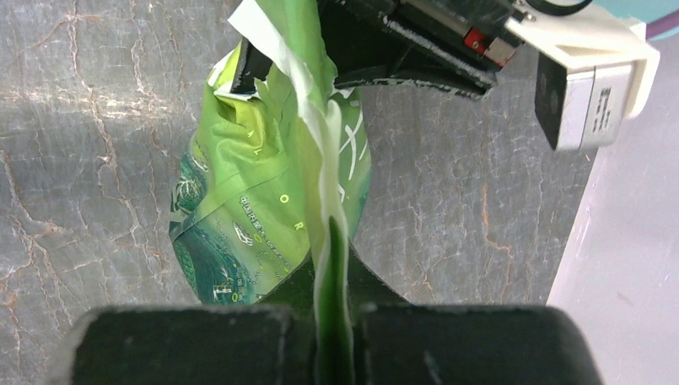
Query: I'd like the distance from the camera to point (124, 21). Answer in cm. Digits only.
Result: 26.9
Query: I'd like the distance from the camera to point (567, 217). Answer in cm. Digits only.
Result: 48.6
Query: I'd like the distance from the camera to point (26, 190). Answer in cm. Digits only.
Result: 28.2
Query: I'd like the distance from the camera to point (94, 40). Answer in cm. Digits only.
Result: 26.7
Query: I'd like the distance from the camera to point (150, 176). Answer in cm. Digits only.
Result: 30.8
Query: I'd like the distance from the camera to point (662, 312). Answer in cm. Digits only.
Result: 40.9
